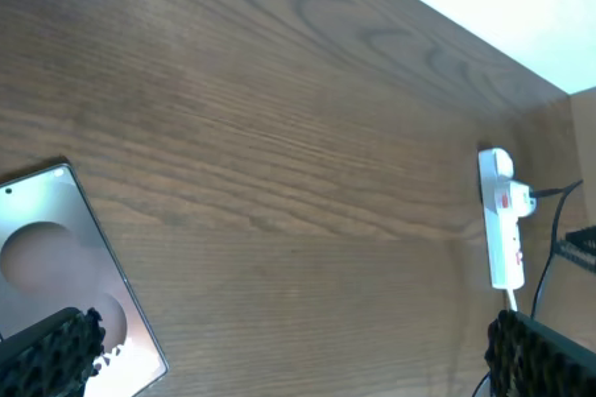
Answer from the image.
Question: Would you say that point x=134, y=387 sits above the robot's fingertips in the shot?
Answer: No

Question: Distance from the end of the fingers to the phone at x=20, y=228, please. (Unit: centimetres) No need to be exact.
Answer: About 24 cm

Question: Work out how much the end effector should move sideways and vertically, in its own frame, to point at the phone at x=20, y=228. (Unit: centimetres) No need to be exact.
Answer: Left by 17 cm, down by 7 cm

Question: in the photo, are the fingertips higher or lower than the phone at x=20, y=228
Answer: Lower

